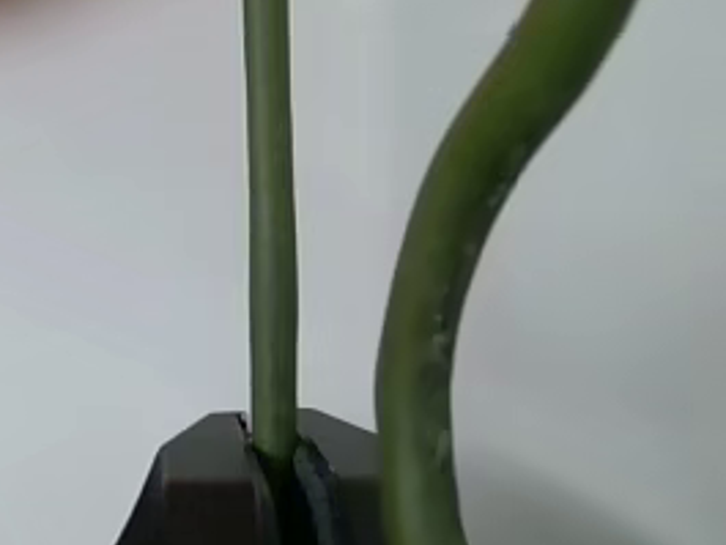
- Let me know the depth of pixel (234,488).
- 3 inches
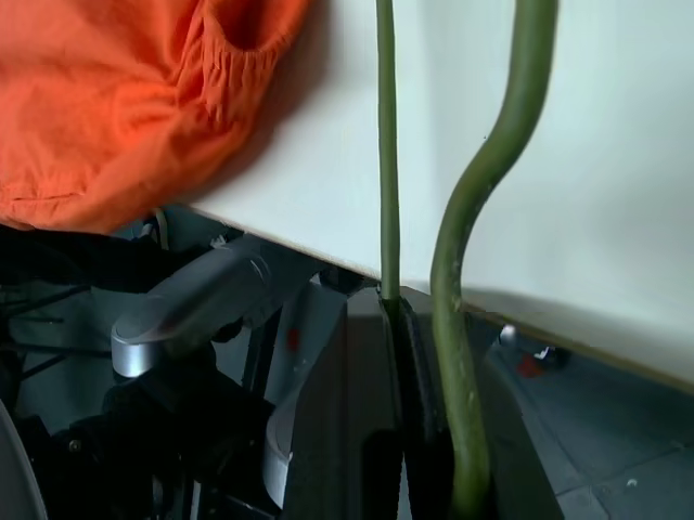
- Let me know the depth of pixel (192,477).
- 12 inches
